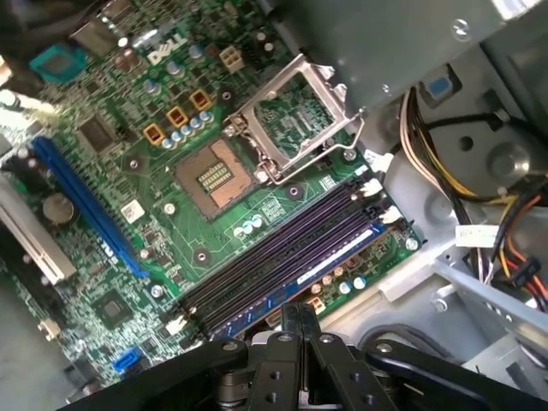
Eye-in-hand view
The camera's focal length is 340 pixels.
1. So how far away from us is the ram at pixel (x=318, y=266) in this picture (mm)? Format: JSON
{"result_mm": 204}
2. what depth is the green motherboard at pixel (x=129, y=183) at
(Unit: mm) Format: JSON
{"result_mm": 222}
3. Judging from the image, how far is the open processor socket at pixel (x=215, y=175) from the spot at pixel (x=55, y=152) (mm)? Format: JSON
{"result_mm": 102}
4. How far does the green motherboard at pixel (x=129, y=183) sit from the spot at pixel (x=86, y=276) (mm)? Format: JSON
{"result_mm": 71}
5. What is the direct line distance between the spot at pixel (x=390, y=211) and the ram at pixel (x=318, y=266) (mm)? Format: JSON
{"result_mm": 55}
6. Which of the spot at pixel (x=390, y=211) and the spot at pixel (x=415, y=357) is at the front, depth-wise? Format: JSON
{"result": "spot at pixel (x=415, y=357)"}
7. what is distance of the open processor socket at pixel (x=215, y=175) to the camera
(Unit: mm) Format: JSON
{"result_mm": 221}
